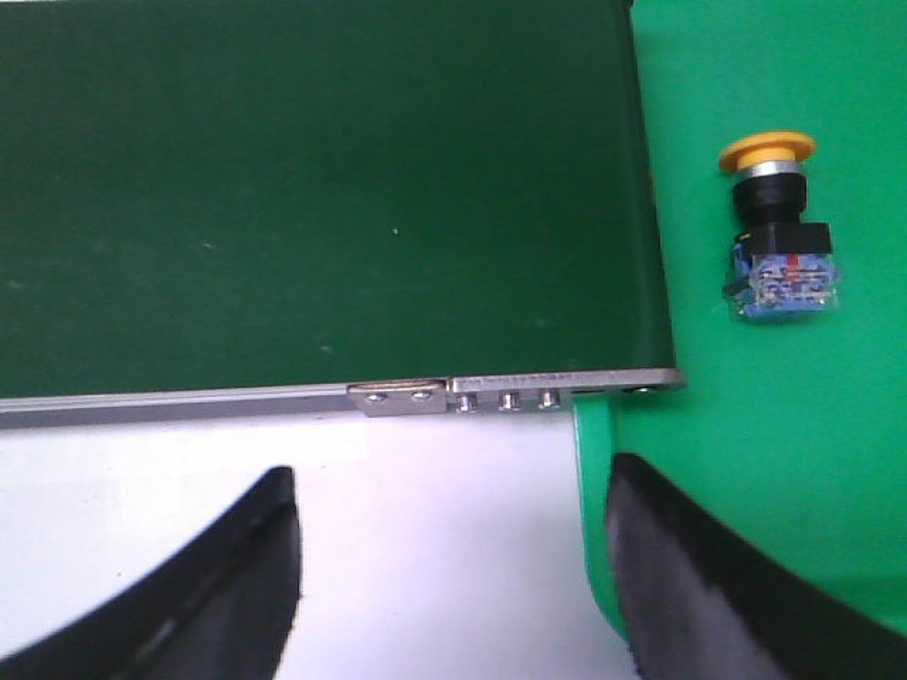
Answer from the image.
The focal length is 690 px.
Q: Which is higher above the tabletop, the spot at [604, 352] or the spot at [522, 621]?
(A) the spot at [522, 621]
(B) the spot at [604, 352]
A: B
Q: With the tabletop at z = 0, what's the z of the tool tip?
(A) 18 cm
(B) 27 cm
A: A
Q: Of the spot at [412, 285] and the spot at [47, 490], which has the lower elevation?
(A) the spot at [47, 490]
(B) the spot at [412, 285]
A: A
